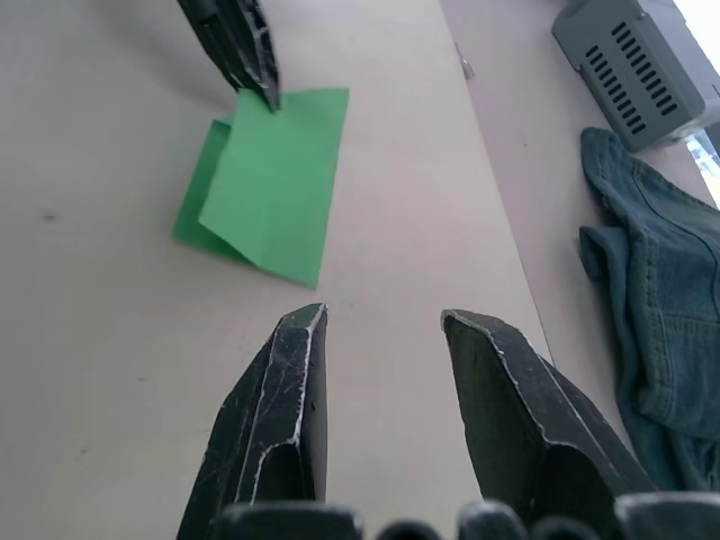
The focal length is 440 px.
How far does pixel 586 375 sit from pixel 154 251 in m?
0.288

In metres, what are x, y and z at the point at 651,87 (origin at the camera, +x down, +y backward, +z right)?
(-0.194, -0.474, 0.316)

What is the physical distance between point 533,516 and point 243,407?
4.4 cm

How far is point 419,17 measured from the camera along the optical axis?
0.384 m

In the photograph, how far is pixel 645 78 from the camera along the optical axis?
0.475 meters

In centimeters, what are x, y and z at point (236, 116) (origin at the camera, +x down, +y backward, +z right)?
(-7.5, -22.2, -6.2)

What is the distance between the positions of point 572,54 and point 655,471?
0.451 metres

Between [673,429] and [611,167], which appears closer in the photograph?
[673,429]

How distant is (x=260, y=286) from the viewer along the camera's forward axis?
0.209m

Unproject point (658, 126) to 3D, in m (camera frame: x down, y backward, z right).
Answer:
(-0.152, -0.475, 0.324)

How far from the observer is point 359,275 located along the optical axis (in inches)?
9.50

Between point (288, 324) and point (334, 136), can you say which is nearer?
point (288, 324)

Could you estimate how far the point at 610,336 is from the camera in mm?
343

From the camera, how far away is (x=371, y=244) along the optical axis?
0.255 m

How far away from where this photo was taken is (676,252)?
360 millimetres

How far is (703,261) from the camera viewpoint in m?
0.361

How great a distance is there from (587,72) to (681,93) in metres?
0.100

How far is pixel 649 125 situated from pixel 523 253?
0.944 feet

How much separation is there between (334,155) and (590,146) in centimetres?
31.8

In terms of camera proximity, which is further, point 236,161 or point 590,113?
point 590,113

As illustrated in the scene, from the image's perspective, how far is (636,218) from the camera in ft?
1.235

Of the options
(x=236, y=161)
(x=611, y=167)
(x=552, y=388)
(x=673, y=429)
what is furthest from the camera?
(x=611, y=167)

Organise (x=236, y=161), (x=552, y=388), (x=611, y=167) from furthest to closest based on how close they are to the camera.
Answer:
(x=611, y=167)
(x=236, y=161)
(x=552, y=388)
